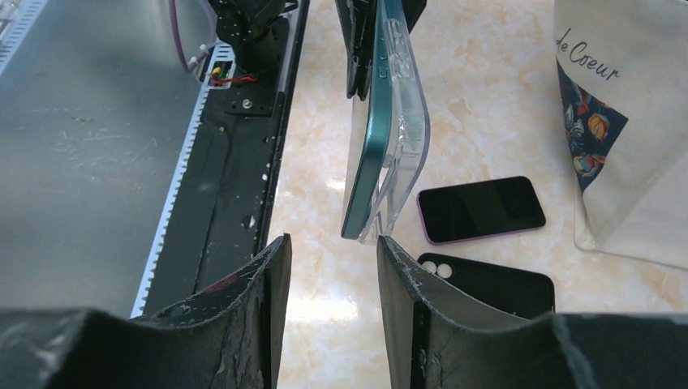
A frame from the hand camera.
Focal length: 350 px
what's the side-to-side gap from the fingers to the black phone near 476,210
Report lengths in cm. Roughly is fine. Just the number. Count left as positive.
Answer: -17
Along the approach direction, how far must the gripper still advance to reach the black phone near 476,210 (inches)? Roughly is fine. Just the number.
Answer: 7
